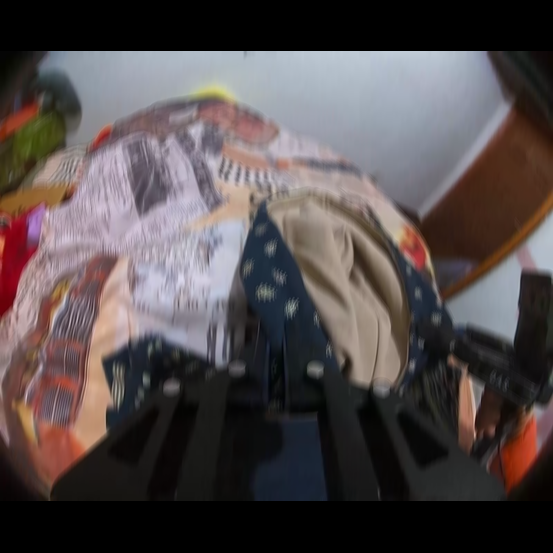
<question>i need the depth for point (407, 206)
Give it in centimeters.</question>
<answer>about 181.4 cm</answer>
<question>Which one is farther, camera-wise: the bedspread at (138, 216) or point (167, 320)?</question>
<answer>the bedspread at (138, 216)</answer>
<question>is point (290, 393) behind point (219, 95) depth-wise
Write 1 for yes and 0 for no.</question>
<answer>0</answer>
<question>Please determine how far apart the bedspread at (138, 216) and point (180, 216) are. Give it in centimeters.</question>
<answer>about 7.0 cm</answer>
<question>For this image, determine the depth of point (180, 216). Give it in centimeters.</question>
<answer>about 28.6 cm</answer>
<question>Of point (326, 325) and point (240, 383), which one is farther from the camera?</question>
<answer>point (326, 325)</answer>
